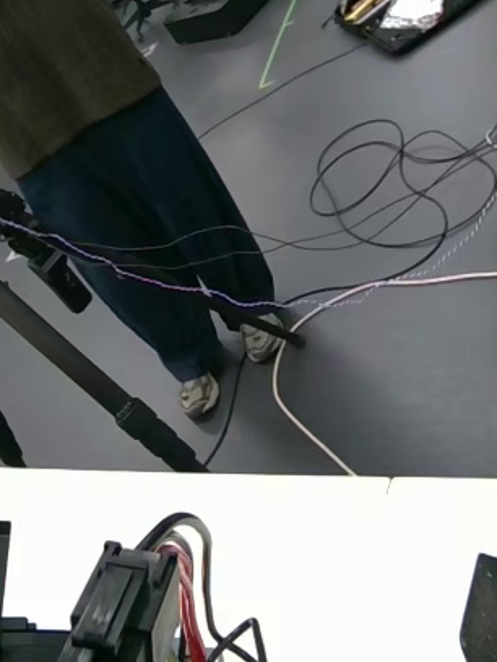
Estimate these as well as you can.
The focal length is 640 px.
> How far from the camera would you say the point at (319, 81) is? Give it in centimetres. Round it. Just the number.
264
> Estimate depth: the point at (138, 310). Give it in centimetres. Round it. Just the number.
164
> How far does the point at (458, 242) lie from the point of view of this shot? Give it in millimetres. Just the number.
1675
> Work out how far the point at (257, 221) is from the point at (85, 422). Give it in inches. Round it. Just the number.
36
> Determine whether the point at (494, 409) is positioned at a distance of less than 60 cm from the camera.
no
